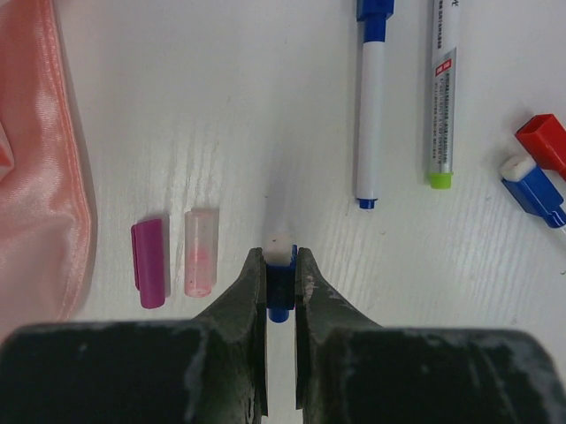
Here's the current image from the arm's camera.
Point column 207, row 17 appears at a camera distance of 14.4 centimeters.
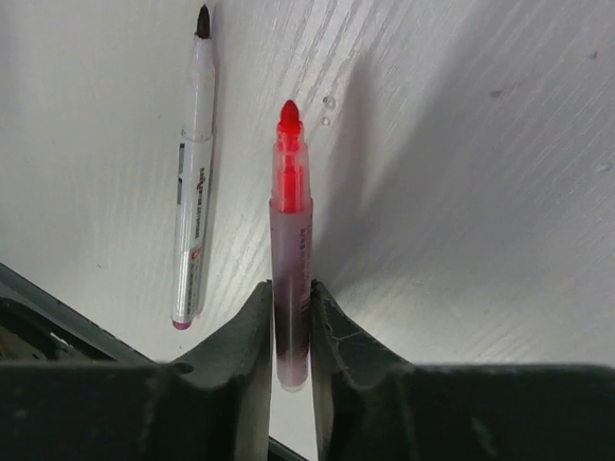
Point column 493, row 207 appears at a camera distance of 10.8 centimeters.
